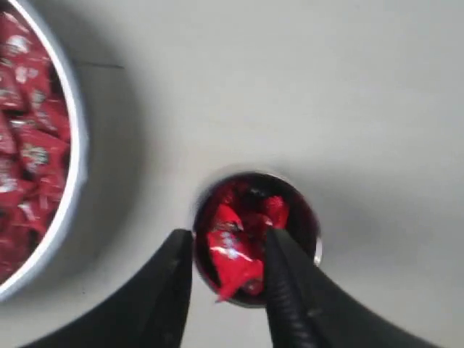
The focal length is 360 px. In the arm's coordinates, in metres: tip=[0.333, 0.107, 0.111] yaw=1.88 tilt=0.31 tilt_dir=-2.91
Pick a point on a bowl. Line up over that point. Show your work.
Bowl: pixel (34, 264)
Spot straight below the gripper: (224, 218)
Gap right in the picture ≈ -0.110 m
Gap up in the picture ≈ -0.037 m
Picture right, in the arm's axes = (cos(yaw), sin(yaw)) = (cos(1.88), sin(1.88)) = (-0.304, 0.953)
Picture up, in the arm's axes = (-sin(yaw), cos(yaw)) = (-0.953, -0.304)
Move = gap right × picture right + gap up × picture up = -0.110 × (-0.304, 0.953) + (-0.037) × (-0.953, -0.304) = (0.069, -0.094) m
Goal = tip + move = (0.333, 0.107) + (0.069, -0.094) = (0.402, 0.013) m
Length of the move = √(0.069² + (-0.094)²) = 0.117 m
Lined up before moving (within 0.02 m)? 0.117 ≥ 0.02, so no
